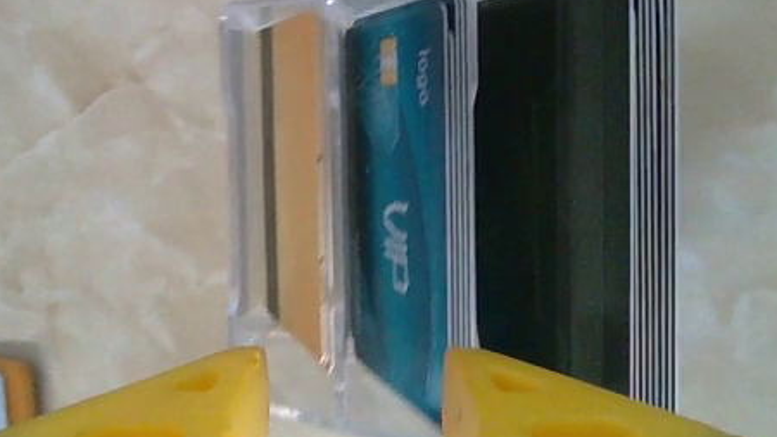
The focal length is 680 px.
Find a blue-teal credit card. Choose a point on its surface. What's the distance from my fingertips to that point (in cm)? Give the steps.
Where the fingertips would meet: at (357, 381), depth ≈ 9.3 cm
Blue-teal credit card: at (396, 47), depth ≈ 15.2 cm
Forward = object depth - fingertip depth = 15.2 - 9.3 = 5.9 cm
Right of the fingertips ≈ 0.9 cm
Down from the fingertips ≈ -5.3 cm
Total distance = sqrt(forward^2 + right^2 + down^2) = sqrt(5.9^2 + 0.9^2 + (-5.3)^2) = 8.0 cm
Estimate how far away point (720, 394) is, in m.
0.176
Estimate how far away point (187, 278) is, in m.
0.232
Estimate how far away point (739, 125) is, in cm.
17.2
